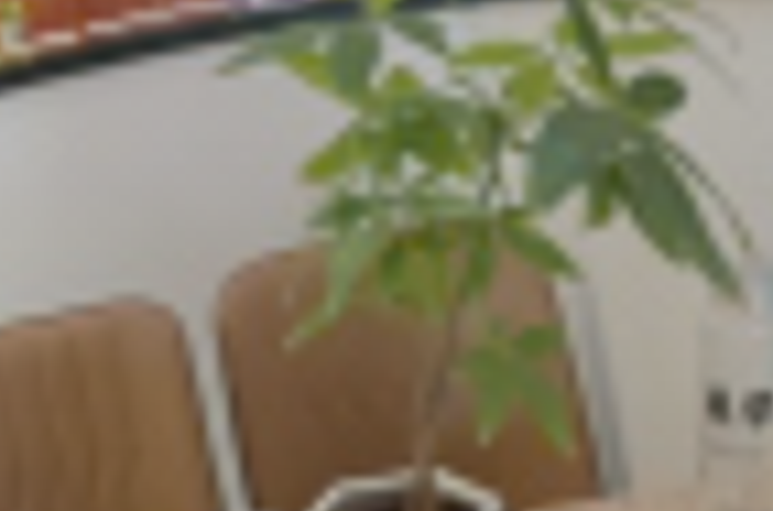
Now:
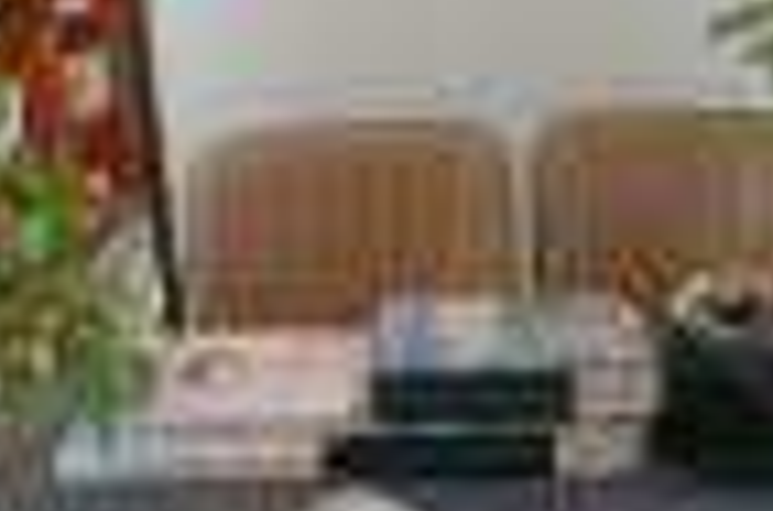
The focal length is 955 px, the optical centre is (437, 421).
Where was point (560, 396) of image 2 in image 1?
out of view
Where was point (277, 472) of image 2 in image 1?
out of view
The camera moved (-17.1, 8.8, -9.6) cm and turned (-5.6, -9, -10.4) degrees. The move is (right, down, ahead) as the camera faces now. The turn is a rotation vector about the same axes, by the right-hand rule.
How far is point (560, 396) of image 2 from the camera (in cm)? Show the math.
In image 1: out of view, so can't triangulate
Depth by eye ≈ 66.9 cm
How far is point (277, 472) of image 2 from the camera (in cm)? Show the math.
In image 1: out of view, so can't triangulate
Depth by eye ≈ 70.0 cm
